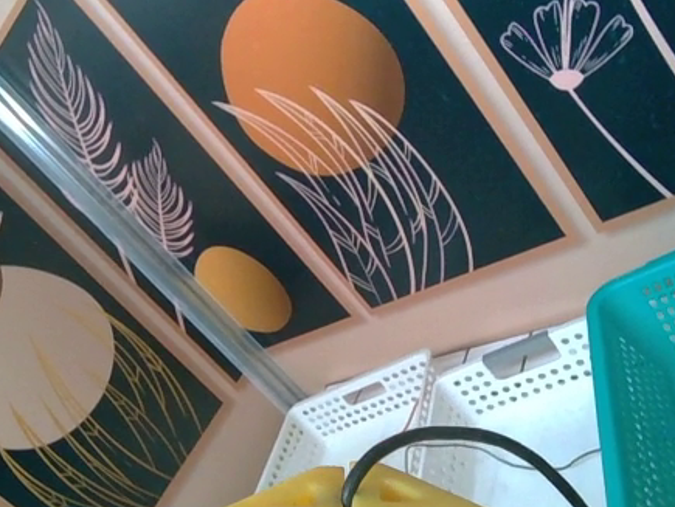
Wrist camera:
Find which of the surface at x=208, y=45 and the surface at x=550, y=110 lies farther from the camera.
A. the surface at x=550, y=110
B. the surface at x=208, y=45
B
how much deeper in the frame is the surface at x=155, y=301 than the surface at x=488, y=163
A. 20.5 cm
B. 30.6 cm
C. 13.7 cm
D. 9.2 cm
B
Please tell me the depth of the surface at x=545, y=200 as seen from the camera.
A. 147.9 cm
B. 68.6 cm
B
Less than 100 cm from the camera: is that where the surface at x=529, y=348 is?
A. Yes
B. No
A
